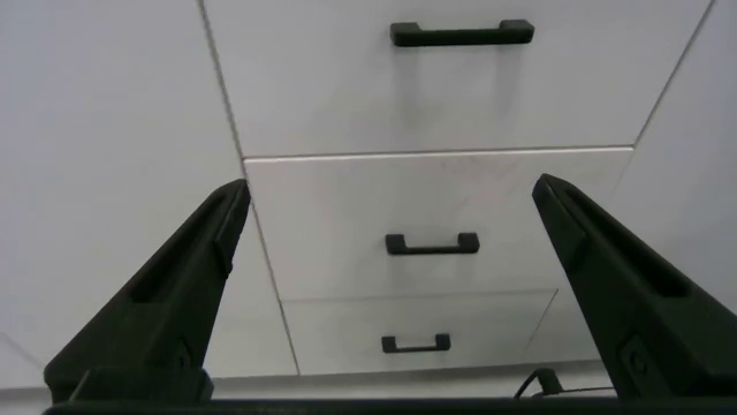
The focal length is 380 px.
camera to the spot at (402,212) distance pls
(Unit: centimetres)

37.7 cm

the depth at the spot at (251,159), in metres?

0.330 m

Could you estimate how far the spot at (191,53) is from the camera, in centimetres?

26.7 cm

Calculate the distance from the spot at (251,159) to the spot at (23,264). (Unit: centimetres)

29.5 cm

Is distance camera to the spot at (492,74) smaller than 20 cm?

No

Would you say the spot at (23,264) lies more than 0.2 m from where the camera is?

Yes

